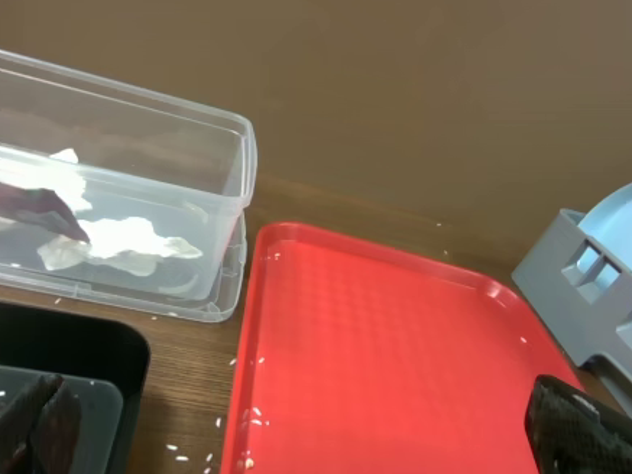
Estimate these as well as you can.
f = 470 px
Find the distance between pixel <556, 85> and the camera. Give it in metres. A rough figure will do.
0.61
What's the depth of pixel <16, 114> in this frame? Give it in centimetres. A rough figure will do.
43
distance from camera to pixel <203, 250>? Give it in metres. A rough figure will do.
0.33
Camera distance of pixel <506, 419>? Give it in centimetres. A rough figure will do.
37
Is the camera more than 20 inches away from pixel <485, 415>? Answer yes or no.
No
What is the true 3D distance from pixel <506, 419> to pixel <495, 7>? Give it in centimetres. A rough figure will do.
46
